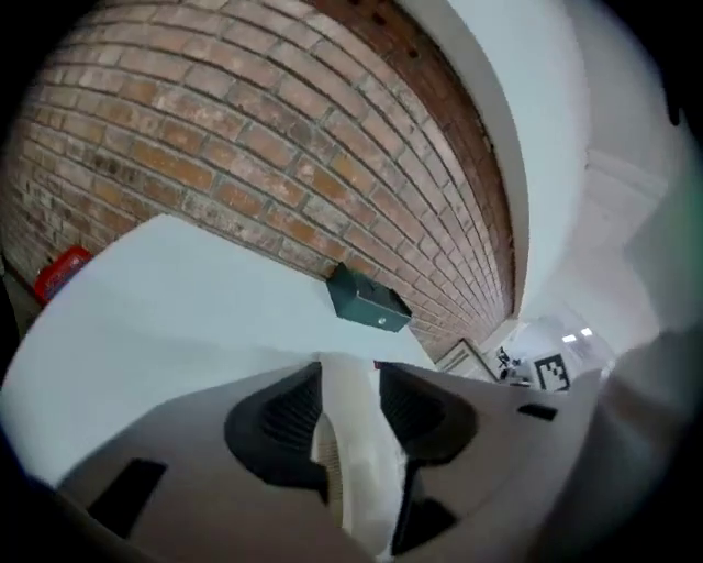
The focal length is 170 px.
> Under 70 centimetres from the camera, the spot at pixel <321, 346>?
Yep.
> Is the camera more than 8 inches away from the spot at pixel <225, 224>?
Yep.
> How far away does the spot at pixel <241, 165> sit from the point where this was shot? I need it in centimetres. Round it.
Approximately 26 centimetres.
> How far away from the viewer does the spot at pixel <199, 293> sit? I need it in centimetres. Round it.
Approximately 21 centimetres.
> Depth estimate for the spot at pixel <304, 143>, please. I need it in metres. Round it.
Approximately 0.27 metres.
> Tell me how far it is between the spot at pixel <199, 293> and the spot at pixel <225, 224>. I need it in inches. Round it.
Approximately 7 inches.
